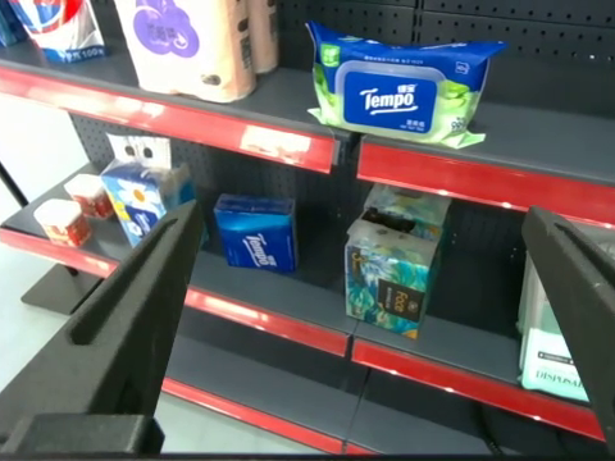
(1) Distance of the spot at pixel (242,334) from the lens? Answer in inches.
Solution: Around 48.0 in.
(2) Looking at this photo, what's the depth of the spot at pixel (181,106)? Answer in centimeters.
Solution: Around 54.4 cm.
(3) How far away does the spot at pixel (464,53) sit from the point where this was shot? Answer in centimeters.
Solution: Around 39.1 cm.
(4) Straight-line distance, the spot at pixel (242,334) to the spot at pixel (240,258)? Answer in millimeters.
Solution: Around 431 mm.
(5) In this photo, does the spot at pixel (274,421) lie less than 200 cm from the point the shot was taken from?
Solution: Yes.
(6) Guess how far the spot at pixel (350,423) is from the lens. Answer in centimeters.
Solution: Around 99.8 cm.
